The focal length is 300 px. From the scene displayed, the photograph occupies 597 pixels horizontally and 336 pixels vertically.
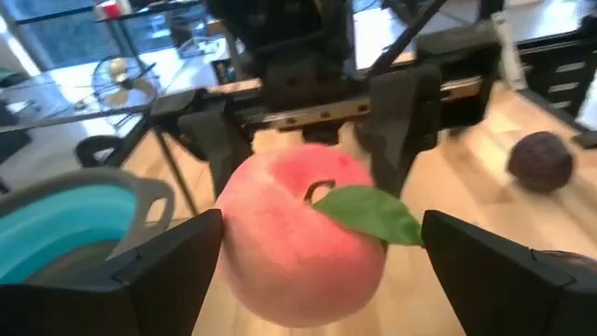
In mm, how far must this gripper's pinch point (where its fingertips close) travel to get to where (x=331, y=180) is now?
16

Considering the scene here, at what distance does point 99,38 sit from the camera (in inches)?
146.53

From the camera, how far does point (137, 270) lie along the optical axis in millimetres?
62

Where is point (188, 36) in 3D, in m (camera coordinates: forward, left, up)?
(3.620, 1.347, 1.621)

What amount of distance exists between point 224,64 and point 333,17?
2422 mm

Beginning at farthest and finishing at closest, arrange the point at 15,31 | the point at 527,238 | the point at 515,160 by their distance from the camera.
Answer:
1. the point at 15,31
2. the point at 515,160
3. the point at 527,238

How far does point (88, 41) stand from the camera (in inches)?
147.31

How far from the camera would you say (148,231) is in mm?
204

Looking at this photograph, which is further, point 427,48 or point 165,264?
point 427,48

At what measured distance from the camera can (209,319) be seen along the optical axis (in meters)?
0.29

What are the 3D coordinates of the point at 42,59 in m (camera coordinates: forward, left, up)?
(3.890, 3.360, 1.459)

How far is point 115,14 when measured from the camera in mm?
3332

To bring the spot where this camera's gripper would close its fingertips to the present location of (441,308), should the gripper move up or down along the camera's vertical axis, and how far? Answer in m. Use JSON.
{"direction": "down", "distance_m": 0.099}

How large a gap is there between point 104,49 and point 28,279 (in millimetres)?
4471

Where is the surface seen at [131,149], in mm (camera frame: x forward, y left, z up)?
(596, 335, 43)

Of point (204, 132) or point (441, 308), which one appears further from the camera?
point (441, 308)

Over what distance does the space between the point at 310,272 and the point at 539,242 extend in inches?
11.95

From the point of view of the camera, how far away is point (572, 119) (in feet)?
1.41

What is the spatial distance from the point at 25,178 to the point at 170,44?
6.999ft

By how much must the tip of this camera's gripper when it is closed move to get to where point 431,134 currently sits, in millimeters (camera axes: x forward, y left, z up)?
(41, -55, 37)

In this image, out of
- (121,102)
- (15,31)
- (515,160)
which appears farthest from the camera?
(15,31)

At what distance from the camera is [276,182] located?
0.11 meters

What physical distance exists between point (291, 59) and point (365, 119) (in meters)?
0.05

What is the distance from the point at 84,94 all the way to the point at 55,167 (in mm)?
1404

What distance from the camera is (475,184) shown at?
366mm

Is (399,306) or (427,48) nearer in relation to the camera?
(427,48)

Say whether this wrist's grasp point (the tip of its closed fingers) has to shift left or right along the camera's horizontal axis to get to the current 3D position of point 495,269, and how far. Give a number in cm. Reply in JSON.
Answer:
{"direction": "right", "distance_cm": 3.7}
